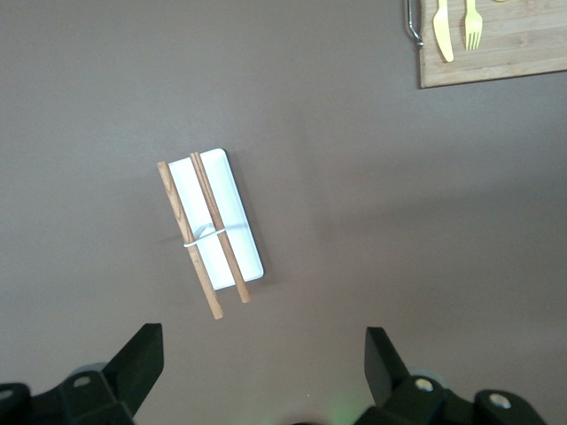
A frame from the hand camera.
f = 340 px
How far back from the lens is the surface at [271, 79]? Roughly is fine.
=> Around 57 centimeters
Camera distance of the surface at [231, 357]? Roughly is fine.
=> Around 66 centimeters
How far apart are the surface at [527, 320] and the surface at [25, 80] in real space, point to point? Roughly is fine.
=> Around 99 centimeters
